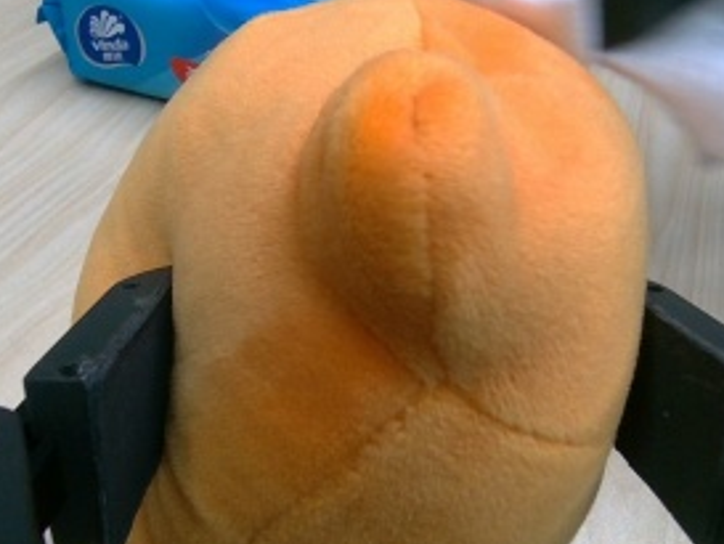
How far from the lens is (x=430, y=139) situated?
0.188 feet

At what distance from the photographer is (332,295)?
6.4cm

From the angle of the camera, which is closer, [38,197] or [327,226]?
[327,226]

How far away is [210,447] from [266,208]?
1.22 inches

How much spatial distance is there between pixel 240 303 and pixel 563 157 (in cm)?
4.1

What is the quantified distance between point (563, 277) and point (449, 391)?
0.017 meters

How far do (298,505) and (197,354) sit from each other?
0.023m

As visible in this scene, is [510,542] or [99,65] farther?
[99,65]

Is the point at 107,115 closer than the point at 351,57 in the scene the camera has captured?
No

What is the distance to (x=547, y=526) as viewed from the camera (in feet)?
0.222

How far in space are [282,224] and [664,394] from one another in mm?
56

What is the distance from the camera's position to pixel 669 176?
0.279 m

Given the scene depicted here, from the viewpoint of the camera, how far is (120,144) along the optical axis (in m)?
0.252

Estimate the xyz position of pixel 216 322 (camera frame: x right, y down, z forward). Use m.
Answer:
(-0.018, 0.006, 0.071)

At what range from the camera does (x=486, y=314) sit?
60 mm

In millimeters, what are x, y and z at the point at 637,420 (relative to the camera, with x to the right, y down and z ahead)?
(39, 21, 83)

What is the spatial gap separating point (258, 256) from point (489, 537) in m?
0.041

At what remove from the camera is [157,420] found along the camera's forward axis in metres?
0.076

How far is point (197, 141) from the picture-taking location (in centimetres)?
7.5

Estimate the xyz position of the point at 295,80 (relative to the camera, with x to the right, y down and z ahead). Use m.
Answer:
(-0.008, -0.024, 0.071)

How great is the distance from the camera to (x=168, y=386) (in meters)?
0.079

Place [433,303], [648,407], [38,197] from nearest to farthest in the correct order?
[433,303] → [648,407] → [38,197]

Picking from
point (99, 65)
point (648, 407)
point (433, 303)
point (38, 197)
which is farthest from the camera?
point (99, 65)
